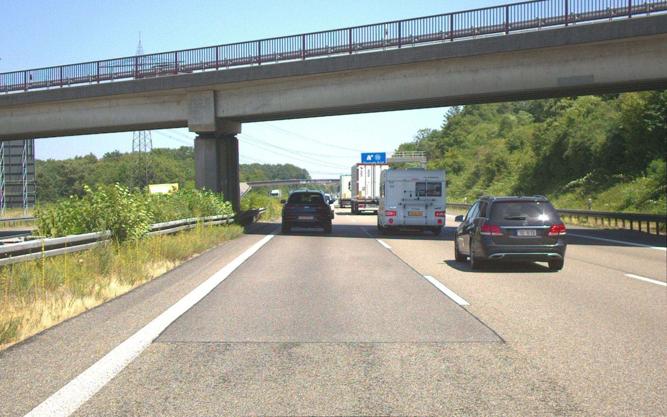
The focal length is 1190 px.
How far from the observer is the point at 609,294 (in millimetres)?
18222

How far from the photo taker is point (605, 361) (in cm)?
1092

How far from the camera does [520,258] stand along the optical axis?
21.5 metres

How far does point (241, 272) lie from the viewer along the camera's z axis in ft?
76.3

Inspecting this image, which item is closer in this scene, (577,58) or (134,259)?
(134,259)

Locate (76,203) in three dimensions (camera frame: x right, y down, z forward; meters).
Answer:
(-5.39, -0.02, 25.14)

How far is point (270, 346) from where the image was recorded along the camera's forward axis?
11985 millimetres

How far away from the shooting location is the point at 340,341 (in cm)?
1262

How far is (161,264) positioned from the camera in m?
23.9

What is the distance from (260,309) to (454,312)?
2554mm

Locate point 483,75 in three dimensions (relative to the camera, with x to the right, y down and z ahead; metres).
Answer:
(5.14, -4.33, 40.22)

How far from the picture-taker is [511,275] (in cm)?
2243

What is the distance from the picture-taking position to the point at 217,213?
3910 cm

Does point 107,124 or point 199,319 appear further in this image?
point 107,124

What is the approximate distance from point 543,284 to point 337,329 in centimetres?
787

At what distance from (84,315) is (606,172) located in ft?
203

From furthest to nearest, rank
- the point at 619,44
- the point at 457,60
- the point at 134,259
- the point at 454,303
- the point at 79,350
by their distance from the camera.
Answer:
the point at 457,60 > the point at 619,44 > the point at 134,259 > the point at 454,303 > the point at 79,350

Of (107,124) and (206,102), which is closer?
(206,102)

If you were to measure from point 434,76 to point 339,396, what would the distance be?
3340 cm

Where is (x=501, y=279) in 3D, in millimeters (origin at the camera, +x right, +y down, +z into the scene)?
(3095, 1353, 21657)

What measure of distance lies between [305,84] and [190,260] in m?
20.0

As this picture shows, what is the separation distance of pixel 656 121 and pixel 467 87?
31.2 metres

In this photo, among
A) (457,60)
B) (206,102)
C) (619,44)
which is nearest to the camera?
(619,44)
